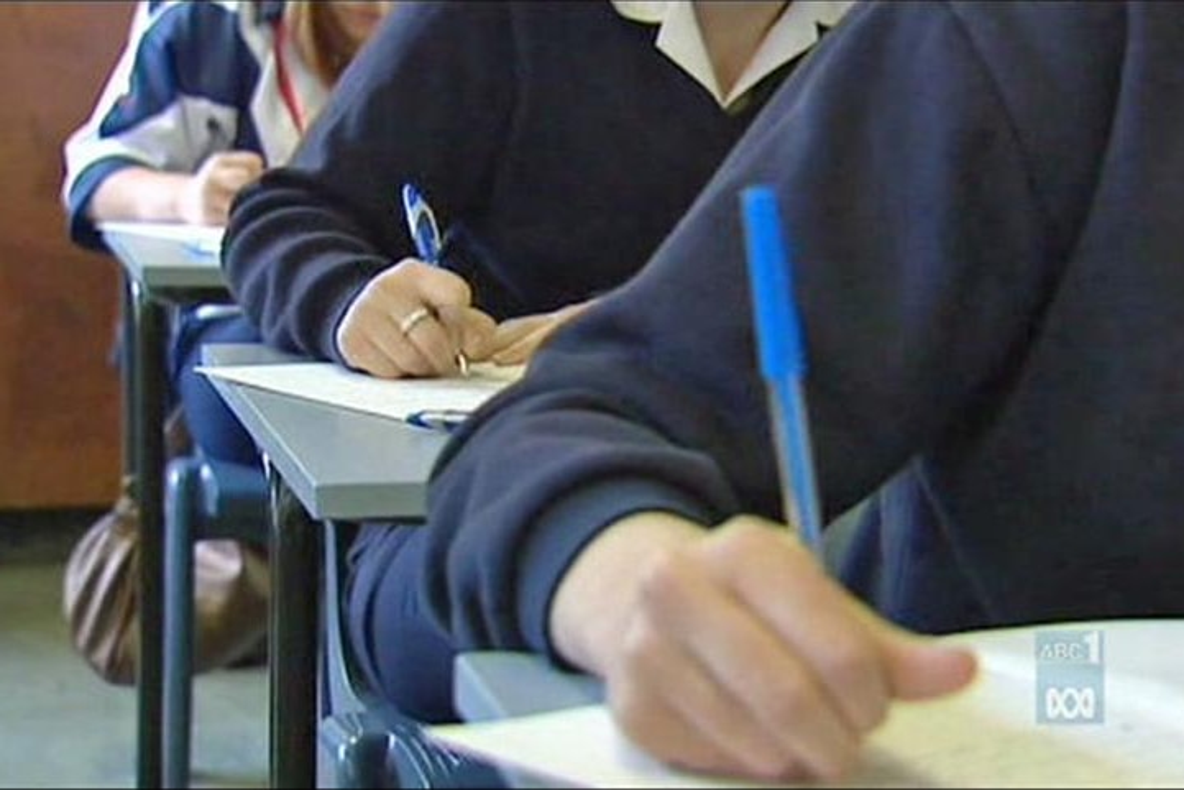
Operator: I want to know how far the red lanyard is from the camera. (Unit: meters) Number only.
Robot: 2.8
Operator: What's the range from the camera to the writing paper on desk at pixel [371, 388]? (Unit: meters) Number only.
Robot: 1.8
